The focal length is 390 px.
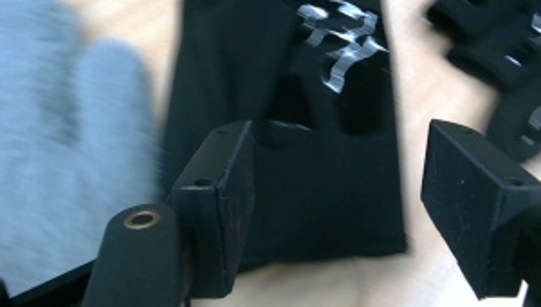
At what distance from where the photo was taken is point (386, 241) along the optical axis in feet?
0.435

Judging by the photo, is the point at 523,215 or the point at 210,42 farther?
the point at 210,42

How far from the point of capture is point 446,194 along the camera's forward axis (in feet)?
0.302

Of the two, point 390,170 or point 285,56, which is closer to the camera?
point 390,170

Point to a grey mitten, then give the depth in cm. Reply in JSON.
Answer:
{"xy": [31, 112], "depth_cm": 15.5}

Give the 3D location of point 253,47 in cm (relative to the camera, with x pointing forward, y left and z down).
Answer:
(16.8, 0.7, -4.5)

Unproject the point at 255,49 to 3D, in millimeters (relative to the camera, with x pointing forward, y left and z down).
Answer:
(168, 6, -44)

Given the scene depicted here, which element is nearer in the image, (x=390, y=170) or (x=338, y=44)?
(x=390, y=170)

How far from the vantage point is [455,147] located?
0.087 meters

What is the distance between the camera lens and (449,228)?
91 millimetres

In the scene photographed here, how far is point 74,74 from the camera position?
169mm

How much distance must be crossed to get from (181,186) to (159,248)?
0.54 inches

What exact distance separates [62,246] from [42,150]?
36mm

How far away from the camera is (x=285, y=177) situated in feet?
0.484

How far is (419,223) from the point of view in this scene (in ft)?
0.488

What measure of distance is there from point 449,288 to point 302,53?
113 millimetres

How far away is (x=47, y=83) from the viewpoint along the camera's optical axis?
16.2 cm

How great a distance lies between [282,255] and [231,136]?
0.055 m
